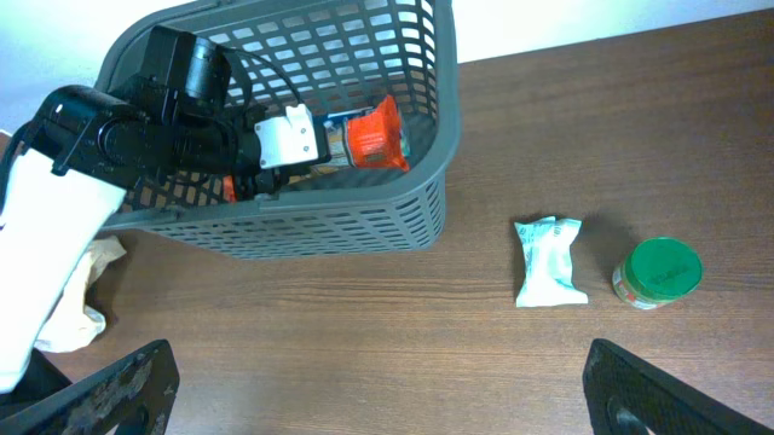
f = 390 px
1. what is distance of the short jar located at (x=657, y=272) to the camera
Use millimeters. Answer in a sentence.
It's 418 mm away.
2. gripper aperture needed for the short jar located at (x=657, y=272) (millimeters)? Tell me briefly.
Something like 95 mm.
